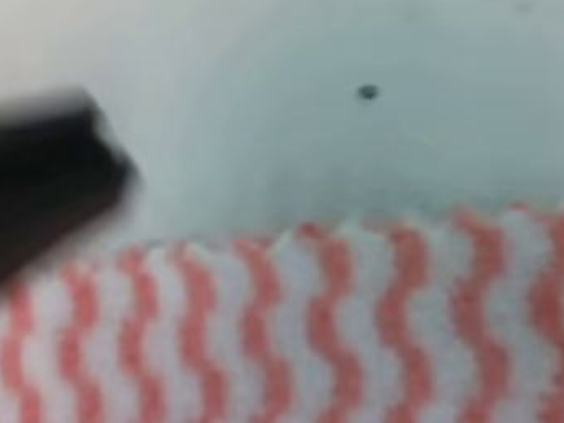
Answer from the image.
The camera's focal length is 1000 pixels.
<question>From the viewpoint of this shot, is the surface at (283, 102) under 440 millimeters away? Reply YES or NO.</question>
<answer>YES</answer>
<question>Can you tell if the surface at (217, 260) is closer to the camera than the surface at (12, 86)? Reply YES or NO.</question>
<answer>YES</answer>
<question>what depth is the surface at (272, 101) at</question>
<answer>It's 219 millimeters away.</answer>
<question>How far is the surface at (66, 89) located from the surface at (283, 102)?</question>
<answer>It's about 55 millimeters.</answer>
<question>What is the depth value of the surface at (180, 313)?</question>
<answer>211 millimeters.</answer>
